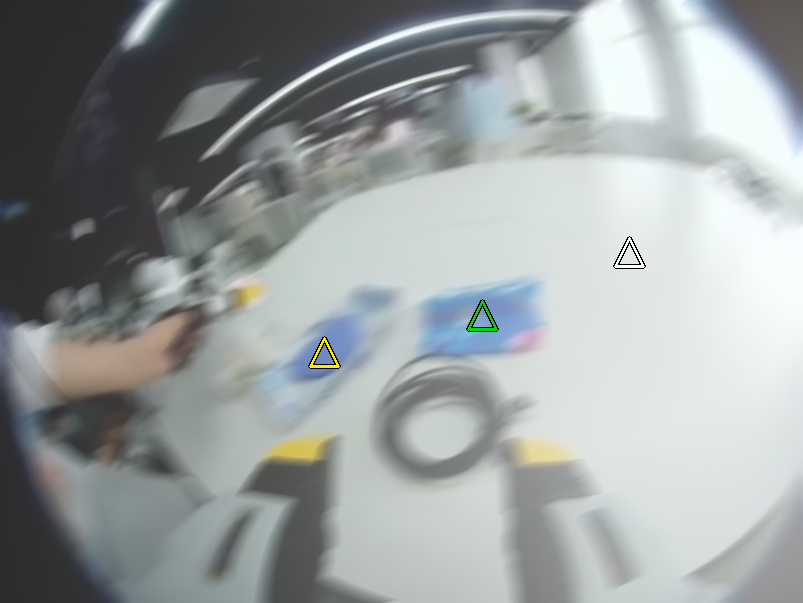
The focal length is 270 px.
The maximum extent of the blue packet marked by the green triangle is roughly 12.8 centimetres.
